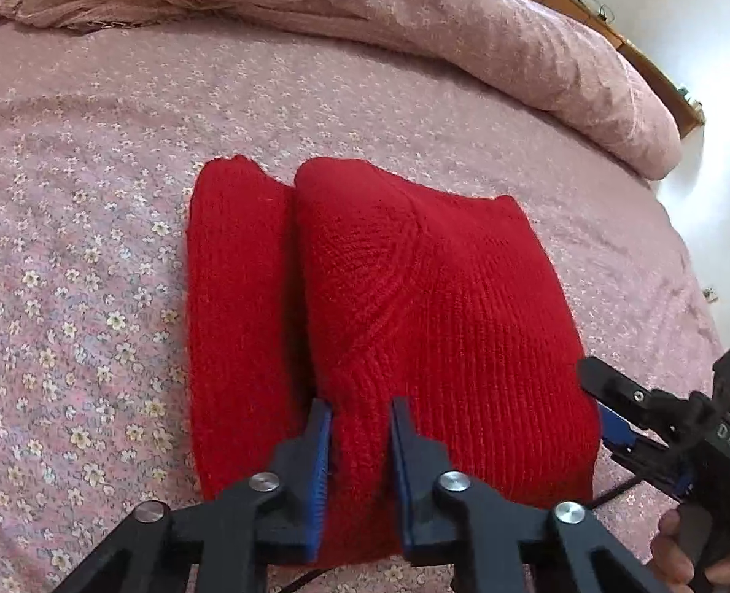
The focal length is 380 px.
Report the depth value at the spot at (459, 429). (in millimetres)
Approx. 132 mm
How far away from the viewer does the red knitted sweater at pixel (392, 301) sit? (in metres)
Approx. 0.140 m
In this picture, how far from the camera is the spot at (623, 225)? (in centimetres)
Approx. 50.1 cm
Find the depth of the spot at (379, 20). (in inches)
Approx. 15.4 in
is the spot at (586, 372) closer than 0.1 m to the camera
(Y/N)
N
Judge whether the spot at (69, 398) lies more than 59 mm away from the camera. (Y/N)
Y
